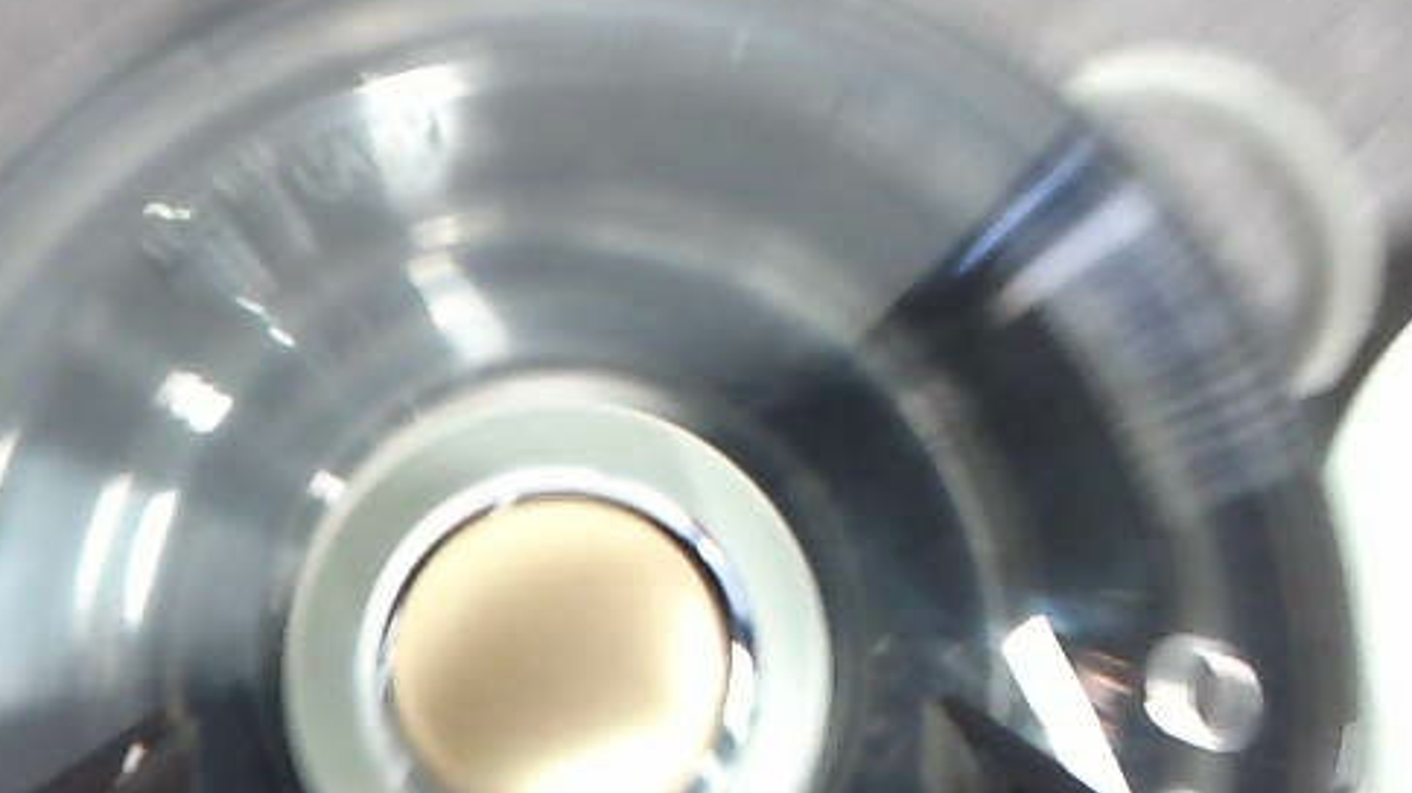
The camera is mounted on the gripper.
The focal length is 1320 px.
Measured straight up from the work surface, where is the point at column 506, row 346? around 4.7 centimeters
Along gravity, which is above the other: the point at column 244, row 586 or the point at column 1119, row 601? the point at column 1119, row 601
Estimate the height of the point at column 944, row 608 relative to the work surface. around 5.0 centimeters
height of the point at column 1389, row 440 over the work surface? around 0.0 centimeters
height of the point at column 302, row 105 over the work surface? around 13.6 centimeters
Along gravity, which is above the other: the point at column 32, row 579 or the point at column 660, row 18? the point at column 660, row 18
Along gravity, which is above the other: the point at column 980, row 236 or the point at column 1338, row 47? the point at column 980, row 236
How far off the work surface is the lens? around 35.0 centimeters
